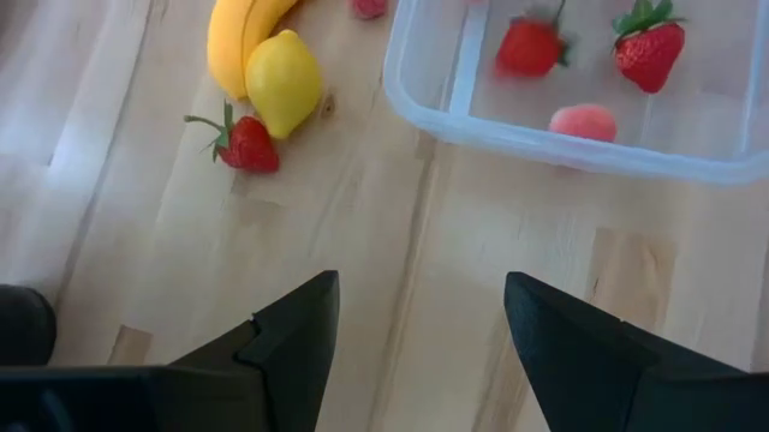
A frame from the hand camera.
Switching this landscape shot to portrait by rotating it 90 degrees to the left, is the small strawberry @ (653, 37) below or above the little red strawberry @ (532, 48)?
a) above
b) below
a
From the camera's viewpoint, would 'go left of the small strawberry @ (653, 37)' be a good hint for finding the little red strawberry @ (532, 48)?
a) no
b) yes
b
